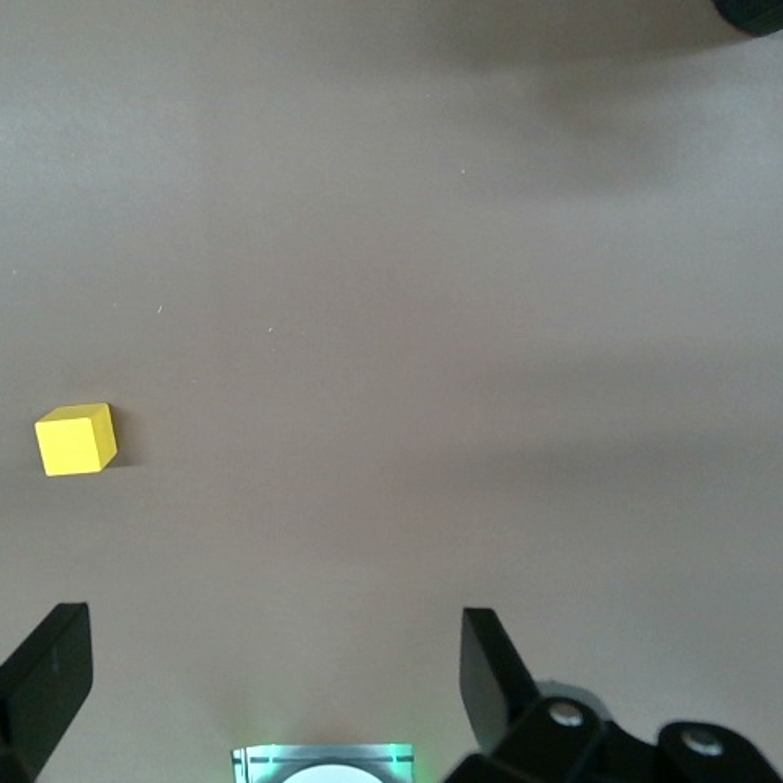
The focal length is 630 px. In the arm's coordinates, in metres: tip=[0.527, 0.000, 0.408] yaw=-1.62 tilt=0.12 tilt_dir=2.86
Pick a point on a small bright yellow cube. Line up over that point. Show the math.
Small bright yellow cube: at (75, 433)
Where the gripper would land: (319, 354)
Gap right in the image ≈ -0.208 m
Gap up in the image ≈ -0.058 m
Image right, in the arm's axes = (cos(yaw), sin(yaw)) = (cos(-1.62), sin(-1.62)) = (-0.049, -0.999)
Image up, in the arm's axes = (-sin(yaw), cos(yaw)) = (0.999, -0.049)
Move = gap right × image right + gap up × image up = -0.208 × (-0.049, -0.999) + (-0.058) × (0.999, -0.049) = (-0.048, 0.211) m
Goal = tip + move = (0.527, 0.000) + (-0.048, 0.211) = (0.479, 0.211) m
Length of the move = √((-0.048)² + 0.211²) = 0.216 m
Lined up before the move (within 0.02 m)? 0.216 ≥ 0.02, so no
